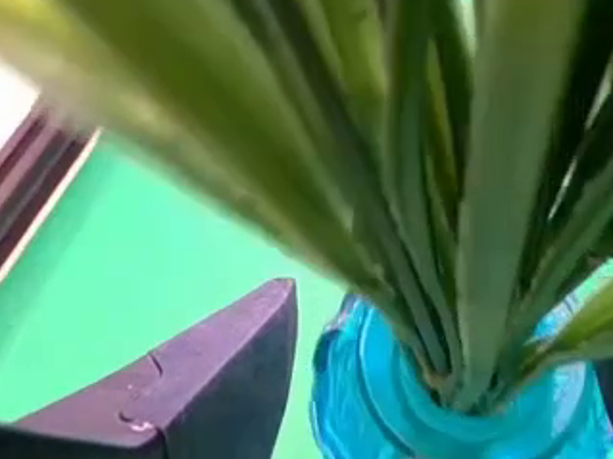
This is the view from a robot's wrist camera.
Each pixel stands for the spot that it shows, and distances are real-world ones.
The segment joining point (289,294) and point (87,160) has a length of 215 mm.
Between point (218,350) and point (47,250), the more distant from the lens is point (47,250).
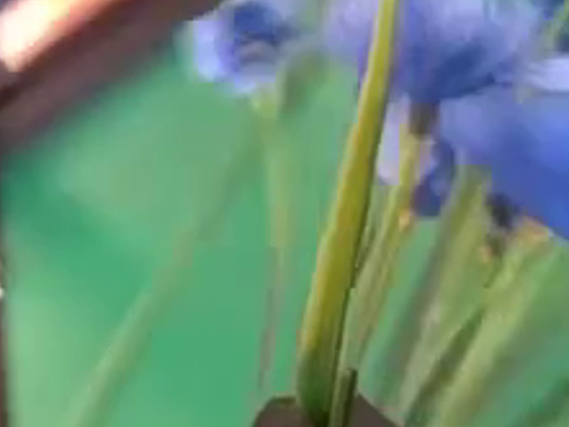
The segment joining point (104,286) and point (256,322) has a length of 96 mm.
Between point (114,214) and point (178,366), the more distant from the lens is point (114,214).
